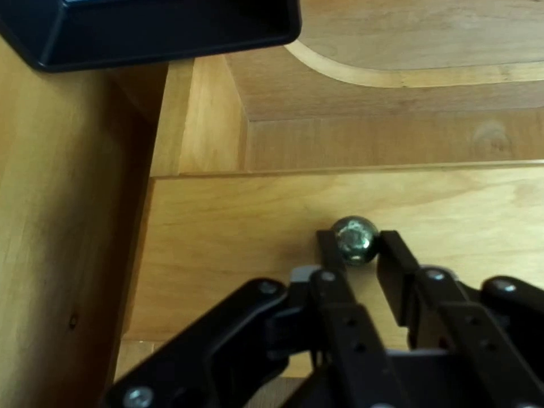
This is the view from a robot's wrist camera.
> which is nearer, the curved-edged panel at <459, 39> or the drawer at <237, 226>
The drawer
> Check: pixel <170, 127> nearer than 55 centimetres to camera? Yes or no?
Yes
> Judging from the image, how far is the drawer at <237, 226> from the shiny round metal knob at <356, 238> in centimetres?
Approx. 5.8 centimetres
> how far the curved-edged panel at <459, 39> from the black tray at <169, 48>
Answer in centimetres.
Approx. 22.1 centimetres
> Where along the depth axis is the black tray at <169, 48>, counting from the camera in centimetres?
Approx. 25.4 centimetres
